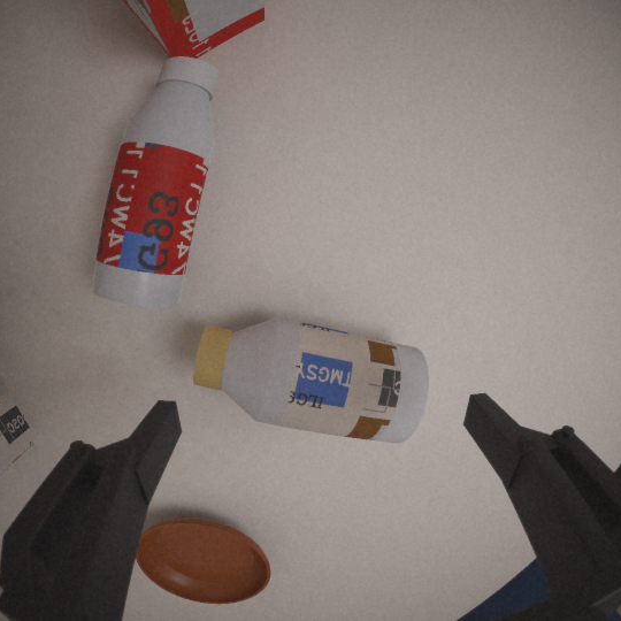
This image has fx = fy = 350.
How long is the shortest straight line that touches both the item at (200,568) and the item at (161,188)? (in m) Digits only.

0.142

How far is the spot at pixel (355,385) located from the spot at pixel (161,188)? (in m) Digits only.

0.118

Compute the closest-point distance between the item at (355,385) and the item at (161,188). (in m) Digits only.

0.017

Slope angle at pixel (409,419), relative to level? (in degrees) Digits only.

5

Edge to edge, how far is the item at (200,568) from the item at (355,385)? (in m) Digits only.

0.093

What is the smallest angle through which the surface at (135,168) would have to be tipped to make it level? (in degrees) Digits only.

10

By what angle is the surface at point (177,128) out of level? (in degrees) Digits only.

26

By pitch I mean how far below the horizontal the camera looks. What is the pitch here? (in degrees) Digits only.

78

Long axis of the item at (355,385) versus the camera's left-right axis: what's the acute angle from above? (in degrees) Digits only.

14

